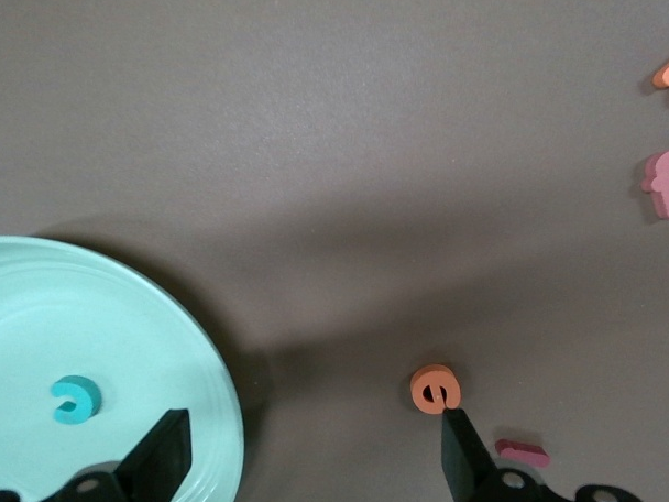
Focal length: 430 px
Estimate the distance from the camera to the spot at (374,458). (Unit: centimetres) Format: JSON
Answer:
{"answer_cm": 23.6}
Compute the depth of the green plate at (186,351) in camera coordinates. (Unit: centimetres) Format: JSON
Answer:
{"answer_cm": 21.7}
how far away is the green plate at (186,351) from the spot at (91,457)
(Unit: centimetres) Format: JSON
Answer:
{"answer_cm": 8.6}
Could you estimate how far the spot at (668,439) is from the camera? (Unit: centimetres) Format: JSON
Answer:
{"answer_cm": 23.1}
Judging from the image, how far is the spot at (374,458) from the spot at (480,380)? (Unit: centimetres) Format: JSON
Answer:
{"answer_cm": 7.4}
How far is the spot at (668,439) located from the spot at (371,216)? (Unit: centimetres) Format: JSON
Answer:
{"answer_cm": 21.0}
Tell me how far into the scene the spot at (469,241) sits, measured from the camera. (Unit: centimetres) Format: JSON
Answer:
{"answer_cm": 21.4}
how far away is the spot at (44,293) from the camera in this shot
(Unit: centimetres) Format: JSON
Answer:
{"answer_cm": 21.7}
